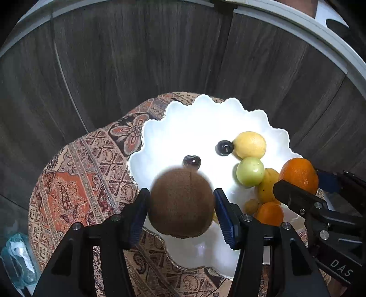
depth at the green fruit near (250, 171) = 191 mm
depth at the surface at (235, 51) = 316 mm
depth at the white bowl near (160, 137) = 207 mm
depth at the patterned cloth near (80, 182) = 194 mm
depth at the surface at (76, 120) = 258 mm
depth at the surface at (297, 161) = 95 mm
